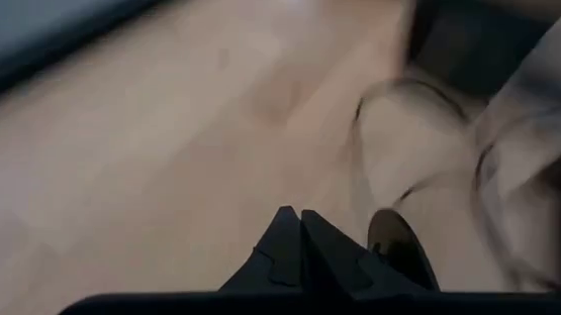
[request] whats closer to the camera the point at 34,68 or the point at 361,38
[reply] the point at 34,68
[request] Straight-line distance, the point at 425,98 to the point at 361,38?
[reply] 3.4 in
[request] quick q: the point at 66,115 under 20 in from the cam? Yes or no?
[reply] yes
[request] I wonder if the point at 385,158 is further away from the camera than the point at 161,34. Yes or no?
[reply] no
[request] Camera-to-point at 425,98 range?
[reply] 10.6 in
[request] Looking at this photo, what's the depth of the point at 322,54?
[reply] 11.4 in
